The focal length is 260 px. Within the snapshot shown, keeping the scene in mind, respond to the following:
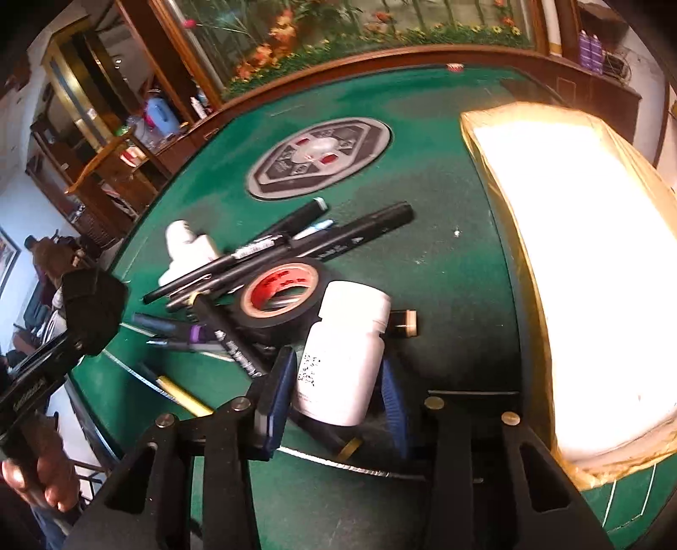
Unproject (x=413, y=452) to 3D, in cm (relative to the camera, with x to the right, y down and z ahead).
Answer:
(2.2, 4.8, 6.1)

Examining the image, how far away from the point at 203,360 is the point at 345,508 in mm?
141

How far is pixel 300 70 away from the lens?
98.3 centimetres

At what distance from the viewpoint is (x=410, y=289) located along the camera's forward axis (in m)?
0.15

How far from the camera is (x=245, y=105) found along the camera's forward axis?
1.14 metres

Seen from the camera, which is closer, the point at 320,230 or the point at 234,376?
the point at 234,376

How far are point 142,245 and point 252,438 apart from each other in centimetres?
43.5

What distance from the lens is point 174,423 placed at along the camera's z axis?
6.2 centimetres

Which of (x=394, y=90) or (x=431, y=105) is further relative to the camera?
(x=394, y=90)

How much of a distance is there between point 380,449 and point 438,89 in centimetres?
49.4

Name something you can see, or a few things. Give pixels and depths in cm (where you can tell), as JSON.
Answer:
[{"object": "white bottle", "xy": [343, 351], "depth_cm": 9.6}, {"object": "gold-rimmed tray", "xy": [601, 470]}, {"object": "red core", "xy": [279, 292], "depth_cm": 17.4}, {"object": "yellow pencil", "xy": [182, 394], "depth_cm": 15.2}]

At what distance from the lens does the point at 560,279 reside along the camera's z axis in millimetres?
87

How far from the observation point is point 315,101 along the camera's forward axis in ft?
1.49

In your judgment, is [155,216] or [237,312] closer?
[237,312]

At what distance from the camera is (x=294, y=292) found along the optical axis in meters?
0.17

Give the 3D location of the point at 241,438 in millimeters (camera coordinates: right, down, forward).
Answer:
(-28, 45, 63)

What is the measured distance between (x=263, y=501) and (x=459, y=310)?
0.515ft

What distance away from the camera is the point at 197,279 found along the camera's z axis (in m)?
0.19
